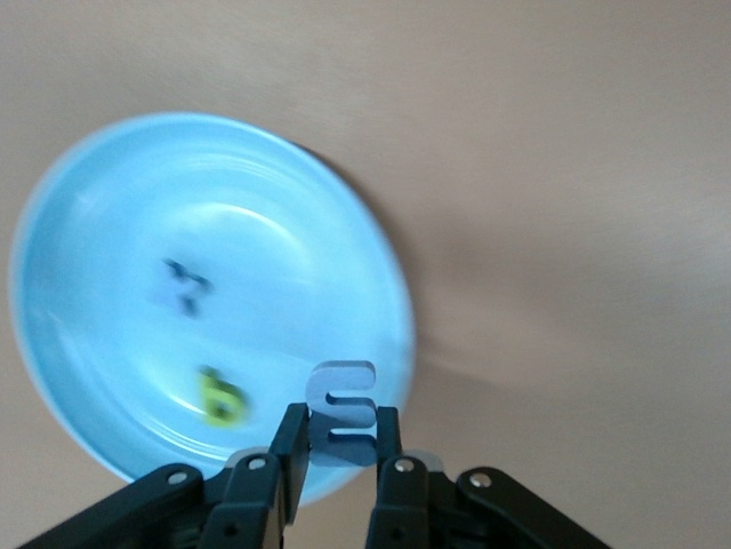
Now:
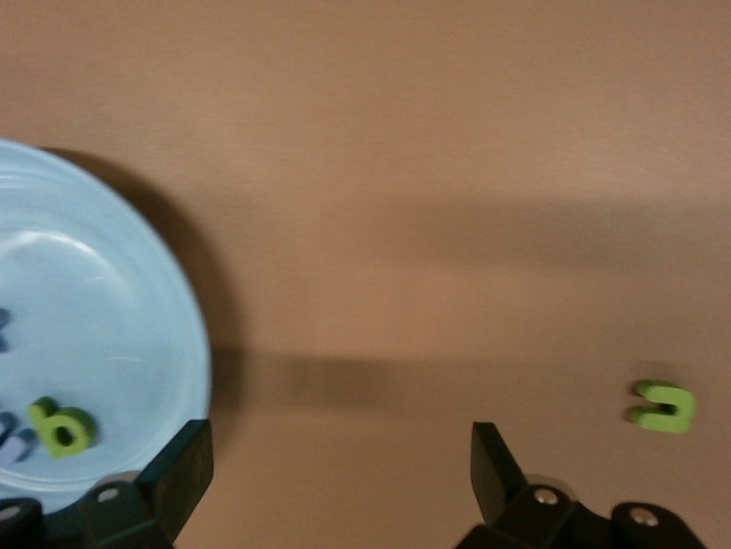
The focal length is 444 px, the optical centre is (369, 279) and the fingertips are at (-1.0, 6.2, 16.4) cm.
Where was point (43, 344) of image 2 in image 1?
[227, 322]
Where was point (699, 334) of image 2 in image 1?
out of view
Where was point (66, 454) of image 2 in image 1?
[222, 427]
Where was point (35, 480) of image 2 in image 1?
[194, 443]
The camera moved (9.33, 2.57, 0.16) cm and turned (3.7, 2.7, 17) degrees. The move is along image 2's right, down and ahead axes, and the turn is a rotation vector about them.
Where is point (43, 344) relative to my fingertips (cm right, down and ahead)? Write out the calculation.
In image 1: (227, 322)
Lens distortion: small
Without the rotation = (227, 322) rotated by (-3.7, -2.7, -17) degrees = (226, 396)
Disparity in x = 226 - 43 = 183 px
Pixels from centre = 226 - 369 = -143 px
Depth = (focal length * move right - pixels from centre * move ahead) / disparity = (444 * 9.33 - (-143) * 0.16) / 183 = (4142.52 - (-22.88)) / 183 = 4165.4 / 183 = 22.8 cm
Right of the camera: about -16.9 cm
Down from the camera: about 3.4 cm
Offset = (right, down, depth) - fingertips = (-16.9, 3.4, 22.8) - (-1.0, 6.2, 16.4) = (-15.9, -2.8, 6.4) cm
Is that point where the fingertips would close? no
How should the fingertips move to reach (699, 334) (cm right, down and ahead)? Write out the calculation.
In image 1: out of view, so can't triangulate
Depth: about 21.4 cm
Right of the camera: about 16.1 cm
Down from the camera: about 2.7 cm
Offset = (right, down, depth) - fingertips = (16.1, 2.7, 21.4) - (-1.0, 6.2, 16.4) = (17.1, -3.5, 5.0) cm
Is that point where the fingertips would close? no
